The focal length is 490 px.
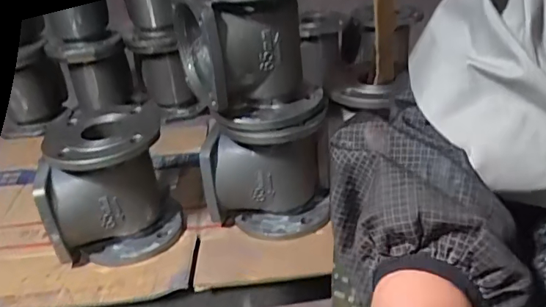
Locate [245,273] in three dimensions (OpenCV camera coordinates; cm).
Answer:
(-3.9, 17.0, 69.6)

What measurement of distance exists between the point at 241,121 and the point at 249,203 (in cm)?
16.4

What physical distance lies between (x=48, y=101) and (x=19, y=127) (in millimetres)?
122

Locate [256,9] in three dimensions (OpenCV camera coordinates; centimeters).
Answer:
(-2.0, -17.5, 59.6)

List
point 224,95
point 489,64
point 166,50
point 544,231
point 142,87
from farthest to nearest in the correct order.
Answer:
point 142,87 > point 166,50 > point 224,95 > point 544,231 > point 489,64

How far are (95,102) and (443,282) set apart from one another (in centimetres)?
107.3

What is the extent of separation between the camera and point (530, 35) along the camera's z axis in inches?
9.24

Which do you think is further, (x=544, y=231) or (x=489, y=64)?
(x=544, y=231)

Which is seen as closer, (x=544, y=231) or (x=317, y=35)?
(x=544, y=231)

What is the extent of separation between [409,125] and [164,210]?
2.103 feet

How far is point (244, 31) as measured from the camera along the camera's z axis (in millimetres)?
632

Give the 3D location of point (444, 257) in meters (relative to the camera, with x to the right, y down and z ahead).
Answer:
(0.077, 0.047, 0.222)

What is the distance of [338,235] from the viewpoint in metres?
0.279

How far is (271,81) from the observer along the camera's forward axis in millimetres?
671

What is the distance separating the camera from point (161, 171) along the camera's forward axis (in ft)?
3.231

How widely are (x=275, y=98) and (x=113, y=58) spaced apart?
0.675m

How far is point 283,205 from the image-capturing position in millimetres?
808

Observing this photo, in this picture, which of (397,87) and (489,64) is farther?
(397,87)

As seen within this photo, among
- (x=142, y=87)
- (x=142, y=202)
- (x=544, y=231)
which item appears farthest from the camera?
(x=142, y=87)

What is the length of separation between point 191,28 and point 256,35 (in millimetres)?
108

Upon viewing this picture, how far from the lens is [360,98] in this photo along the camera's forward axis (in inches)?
30.53

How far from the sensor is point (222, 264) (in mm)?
728

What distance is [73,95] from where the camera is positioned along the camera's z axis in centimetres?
128.5
